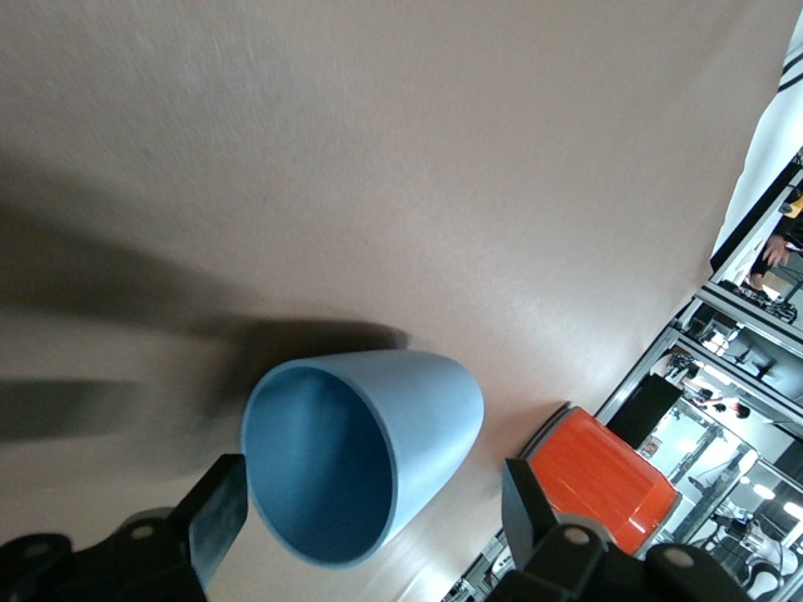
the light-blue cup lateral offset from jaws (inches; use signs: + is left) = +0.6
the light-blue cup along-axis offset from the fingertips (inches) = 2.8
